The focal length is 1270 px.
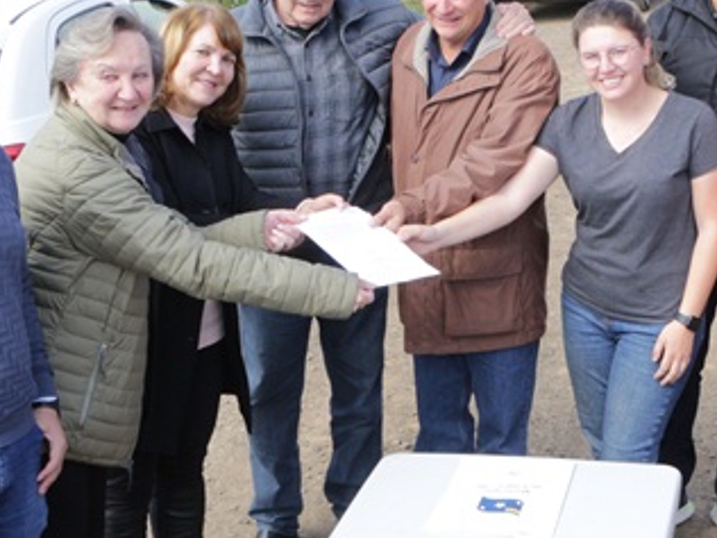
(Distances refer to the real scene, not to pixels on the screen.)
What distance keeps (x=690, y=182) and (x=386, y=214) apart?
0.88 meters

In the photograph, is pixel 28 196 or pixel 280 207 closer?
pixel 28 196

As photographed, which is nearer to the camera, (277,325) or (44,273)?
(44,273)

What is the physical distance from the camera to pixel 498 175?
370 cm

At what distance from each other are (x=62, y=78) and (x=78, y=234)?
389 mm

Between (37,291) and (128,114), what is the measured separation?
49cm

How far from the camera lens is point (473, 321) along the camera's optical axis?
12.8 ft

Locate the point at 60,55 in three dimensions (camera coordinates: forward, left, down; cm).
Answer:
(329, 72, -53)

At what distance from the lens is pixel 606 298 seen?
12.0ft

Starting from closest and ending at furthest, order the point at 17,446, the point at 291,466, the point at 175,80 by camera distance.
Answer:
the point at 17,446 → the point at 175,80 → the point at 291,466

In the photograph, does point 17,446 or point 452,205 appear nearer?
point 17,446

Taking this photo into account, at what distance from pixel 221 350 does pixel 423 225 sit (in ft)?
2.37

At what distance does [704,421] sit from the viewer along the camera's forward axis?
5194mm

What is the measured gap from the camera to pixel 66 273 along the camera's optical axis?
3.29 metres

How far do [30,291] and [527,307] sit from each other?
4.96 ft

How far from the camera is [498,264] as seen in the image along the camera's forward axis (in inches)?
152

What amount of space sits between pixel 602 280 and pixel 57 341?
1.49m

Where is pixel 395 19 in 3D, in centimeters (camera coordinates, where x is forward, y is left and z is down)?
(417, -13, -81)

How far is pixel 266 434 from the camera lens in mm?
4356

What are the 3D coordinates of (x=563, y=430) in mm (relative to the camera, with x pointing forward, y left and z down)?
(5188, -843, 665)

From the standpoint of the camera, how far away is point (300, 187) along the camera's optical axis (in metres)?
4.13

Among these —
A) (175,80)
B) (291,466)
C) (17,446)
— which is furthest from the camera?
(291,466)

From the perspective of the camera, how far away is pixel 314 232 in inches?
140
